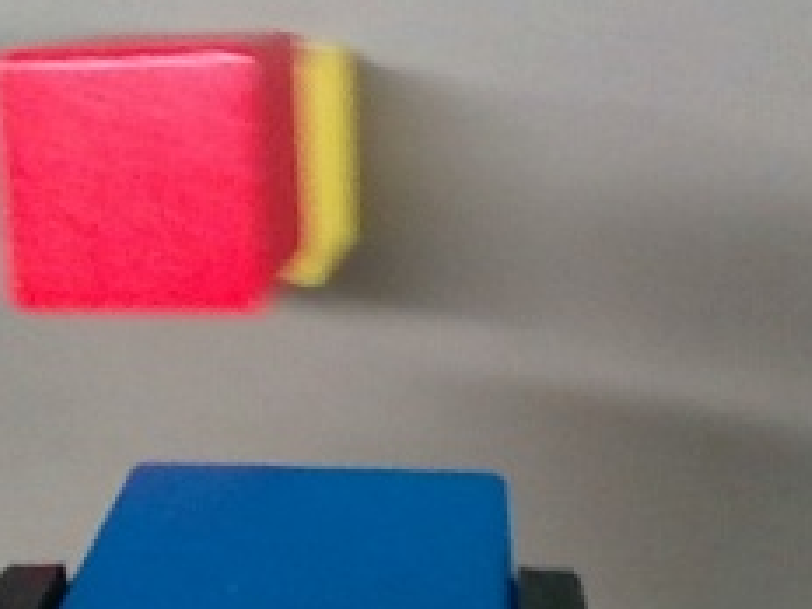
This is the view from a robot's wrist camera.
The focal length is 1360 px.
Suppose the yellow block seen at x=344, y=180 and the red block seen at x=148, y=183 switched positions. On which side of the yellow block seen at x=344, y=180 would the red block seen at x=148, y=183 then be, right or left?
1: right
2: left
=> 1
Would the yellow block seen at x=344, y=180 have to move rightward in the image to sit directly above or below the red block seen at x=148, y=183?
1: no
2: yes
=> 1
